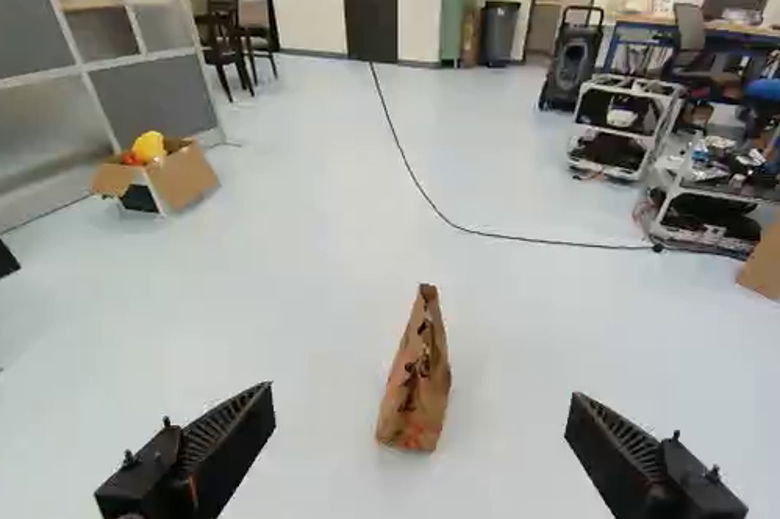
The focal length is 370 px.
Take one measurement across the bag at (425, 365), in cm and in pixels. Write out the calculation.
True size ≈ 41.6 cm
Endpoints: (402, 449), (441, 310)
Apparent size = √((441 - 402)² + (449 - 310)²) = 144 px
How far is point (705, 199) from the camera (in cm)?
196.1
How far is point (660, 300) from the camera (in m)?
1.622
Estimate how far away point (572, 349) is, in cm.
139.4
